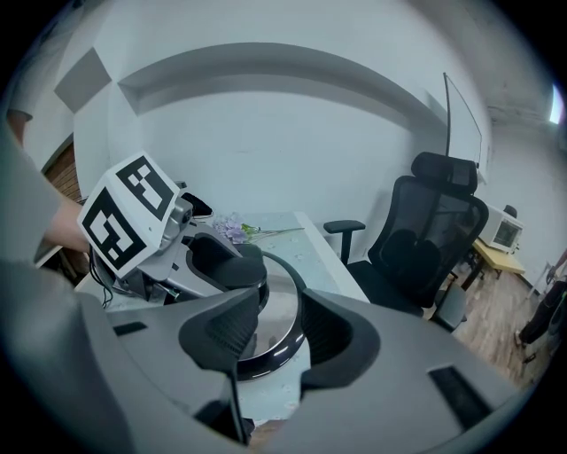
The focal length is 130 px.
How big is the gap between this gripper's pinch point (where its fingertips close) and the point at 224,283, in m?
0.075

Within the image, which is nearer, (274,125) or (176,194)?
(176,194)

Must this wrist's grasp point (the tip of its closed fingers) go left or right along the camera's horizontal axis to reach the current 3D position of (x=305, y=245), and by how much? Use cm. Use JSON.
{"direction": "right", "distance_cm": 7.2}

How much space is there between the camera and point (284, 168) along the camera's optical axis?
2.022 feet

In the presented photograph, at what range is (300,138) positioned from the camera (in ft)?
1.867

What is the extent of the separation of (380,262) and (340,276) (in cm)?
61.3

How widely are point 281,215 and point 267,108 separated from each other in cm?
49.6

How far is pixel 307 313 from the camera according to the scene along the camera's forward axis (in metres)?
0.093

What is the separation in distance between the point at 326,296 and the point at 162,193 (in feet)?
0.532

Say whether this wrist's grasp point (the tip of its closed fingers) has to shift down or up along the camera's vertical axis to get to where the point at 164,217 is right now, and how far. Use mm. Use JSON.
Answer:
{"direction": "up", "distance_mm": 59}

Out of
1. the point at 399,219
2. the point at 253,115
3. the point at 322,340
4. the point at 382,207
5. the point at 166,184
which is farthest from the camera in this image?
the point at 382,207

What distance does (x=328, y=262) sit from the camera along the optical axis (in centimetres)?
32.6

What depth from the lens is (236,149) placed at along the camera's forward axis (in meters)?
0.542

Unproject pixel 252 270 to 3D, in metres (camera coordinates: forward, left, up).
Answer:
(0.163, 0.040, -0.058)

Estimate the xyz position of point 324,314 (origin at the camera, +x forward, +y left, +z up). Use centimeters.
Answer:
(7.5, -2.7, -5.8)

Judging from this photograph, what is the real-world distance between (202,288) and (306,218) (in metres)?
0.494

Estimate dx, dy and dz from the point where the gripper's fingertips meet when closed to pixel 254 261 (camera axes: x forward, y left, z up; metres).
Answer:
(0.072, 0.032, 0.003)

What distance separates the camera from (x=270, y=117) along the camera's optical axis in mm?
507

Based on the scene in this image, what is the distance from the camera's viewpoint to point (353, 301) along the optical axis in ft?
0.248

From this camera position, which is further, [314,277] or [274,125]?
[274,125]

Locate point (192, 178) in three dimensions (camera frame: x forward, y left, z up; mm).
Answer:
(553, 435, 222)

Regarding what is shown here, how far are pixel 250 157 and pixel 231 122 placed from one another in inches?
7.13

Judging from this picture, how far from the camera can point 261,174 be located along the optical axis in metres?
0.610

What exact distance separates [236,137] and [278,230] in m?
0.456

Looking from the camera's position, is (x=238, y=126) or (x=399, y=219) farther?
(x=399, y=219)

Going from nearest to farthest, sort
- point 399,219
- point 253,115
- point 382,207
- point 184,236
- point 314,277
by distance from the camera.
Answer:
point 184,236 → point 314,277 → point 253,115 → point 399,219 → point 382,207

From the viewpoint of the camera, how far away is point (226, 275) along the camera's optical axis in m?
0.155
